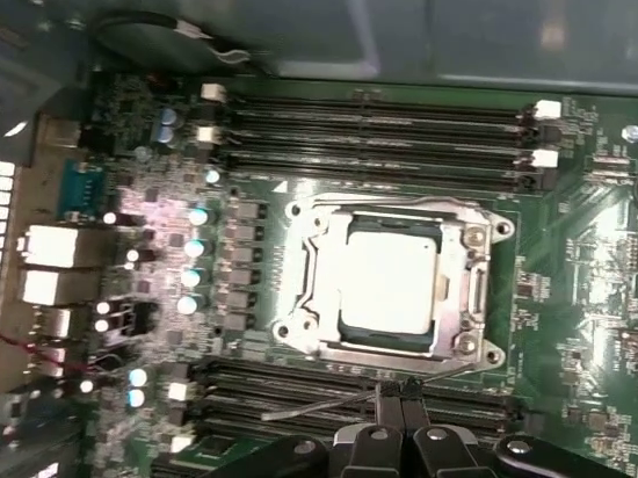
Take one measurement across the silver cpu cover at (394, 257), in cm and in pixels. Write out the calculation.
Actual span ≈ 7.5 cm
Edge pixels: (386, 366), (399, 197)
Span in the image = sqrt((399 - 386)^2 + (366 - 197)^2) = 169 px
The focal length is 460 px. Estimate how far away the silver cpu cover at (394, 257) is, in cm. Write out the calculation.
Distance = focal length * actual span / span in the image = 460 * 7.5 / 169 = 20.4 cm
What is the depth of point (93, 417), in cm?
22.1
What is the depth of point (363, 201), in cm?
21.0
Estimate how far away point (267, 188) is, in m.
0.219
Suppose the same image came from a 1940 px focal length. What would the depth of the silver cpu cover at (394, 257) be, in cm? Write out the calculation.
Distance = focal length * actual span / span in the image = 1940 * 7.5 / 169 = 86.1 cm
